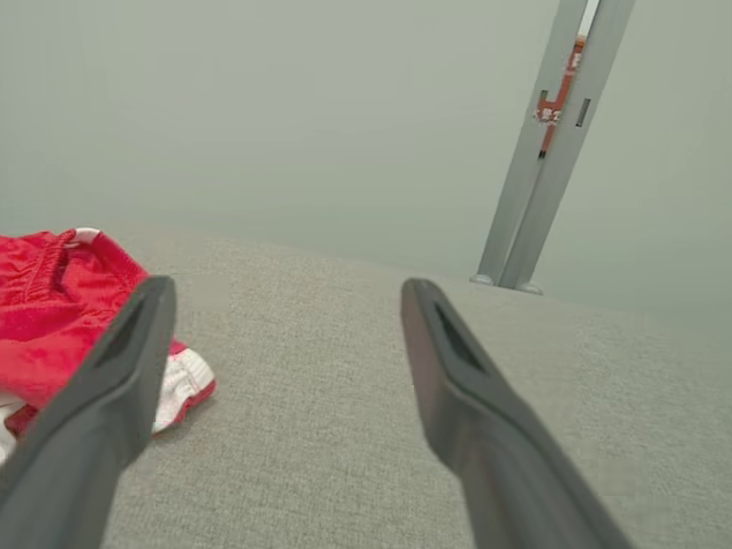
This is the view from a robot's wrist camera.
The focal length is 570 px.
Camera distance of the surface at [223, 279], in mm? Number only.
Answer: 422
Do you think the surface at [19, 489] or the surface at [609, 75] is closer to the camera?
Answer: surface at [19, 489]
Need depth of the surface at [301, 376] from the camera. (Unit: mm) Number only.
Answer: 333
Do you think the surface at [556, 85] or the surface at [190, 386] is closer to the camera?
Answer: surface at [190, 386]
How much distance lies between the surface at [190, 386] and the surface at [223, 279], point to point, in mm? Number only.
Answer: 157
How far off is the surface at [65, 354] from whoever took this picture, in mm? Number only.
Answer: 257
